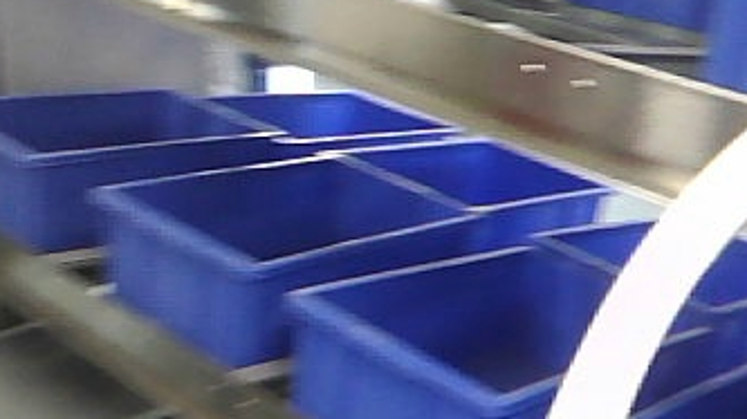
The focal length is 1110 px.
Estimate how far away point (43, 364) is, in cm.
208.5
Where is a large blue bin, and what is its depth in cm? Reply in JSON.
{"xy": [209, 249], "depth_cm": 148.1}
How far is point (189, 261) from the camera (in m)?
1.541
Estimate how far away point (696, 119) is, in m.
0.941
